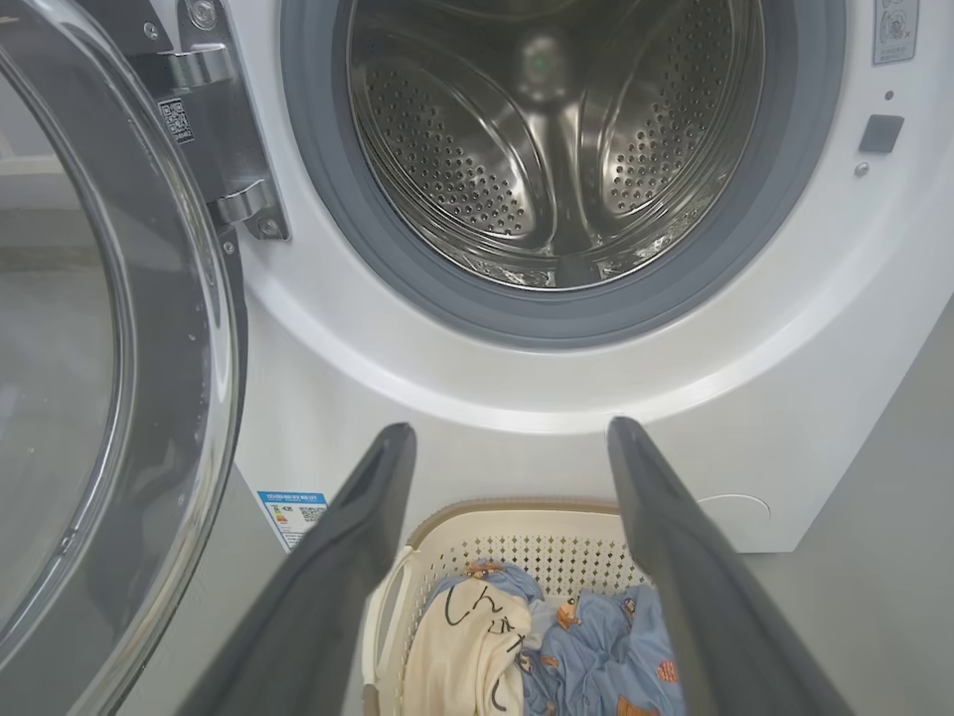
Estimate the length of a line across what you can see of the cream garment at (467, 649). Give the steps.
True span: about 8.6 cm
Edges: (413, 644), (517, 654)
Apparent span = sqrt((517 - 413)^2 + (654 - 644)^2) = 104 px
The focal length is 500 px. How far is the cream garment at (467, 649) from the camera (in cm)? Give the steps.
Distance = focal length * true span / apparent span = 500 * 8.6 / 104 = 41.3 cm
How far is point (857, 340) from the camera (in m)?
0.369
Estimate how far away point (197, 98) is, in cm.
25.0
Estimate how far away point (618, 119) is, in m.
0.568
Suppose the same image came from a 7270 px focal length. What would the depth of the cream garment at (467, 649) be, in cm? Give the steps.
Distance = focal length * true span / apparent span = 7270 * 8.6 / 104 = 601.2 cm
